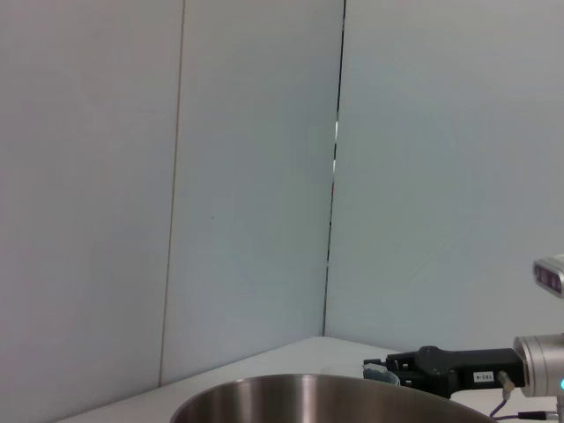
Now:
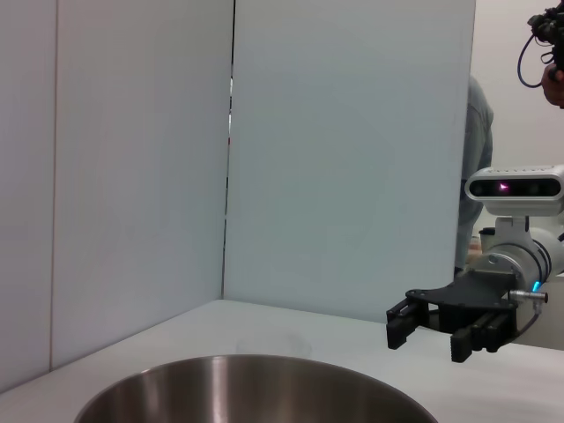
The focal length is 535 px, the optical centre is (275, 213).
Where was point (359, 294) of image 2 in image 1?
[465, 339]
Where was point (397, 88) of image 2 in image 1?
[505, 126]
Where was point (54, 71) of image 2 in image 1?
[175, 115]
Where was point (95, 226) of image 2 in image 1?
[204, 255]
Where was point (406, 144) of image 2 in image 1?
[515, 183]
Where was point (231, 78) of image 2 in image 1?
[336, 122]
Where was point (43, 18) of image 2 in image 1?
[168, 70]
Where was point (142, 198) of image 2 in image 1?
[247, 232]
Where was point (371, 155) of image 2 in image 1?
[477, 194]
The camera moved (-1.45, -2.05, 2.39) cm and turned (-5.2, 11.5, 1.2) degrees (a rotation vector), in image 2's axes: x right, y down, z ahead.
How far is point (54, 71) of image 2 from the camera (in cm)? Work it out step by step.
In image 1: (175, 115)
Lens distortion: small
Corrected for the turn = (175, 115) rotated by (5.2, -11.5, -1.2) degrees = (51, 59)
Parallax in y = 59 - 71 = -12 px
Pixels from centre = 59 - 213 = -154 px
Depth = (focal length × move down - pixels from centre × move ahead) / parallax = (535 × (-2.05) - (-154) × 2.39) / (-12) = (-1096.75 - (-368.06)) / (-12) = -728.69 / (-12) = 60.7 cm
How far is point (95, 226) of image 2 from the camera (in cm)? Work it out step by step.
In image 1: (204, 255)
Lens distortion: small
Corrected for the turn = (204, 255) rotated by (5.2, -11.5, -1.2) degrees = (91, 210)
Parallax in y = 210 - 226 = -16 px
Pixels from centre = 210 - 213 = -3 px
Depth = (focal length × move down - pixels from centre × move ahead) / parallax = (535 × (-2.05) - (-3) × 2.39) / (-16) = (-1096.75 - (-7.17)) / (-16) = -1089.58 / (-16) = 68.1 cm
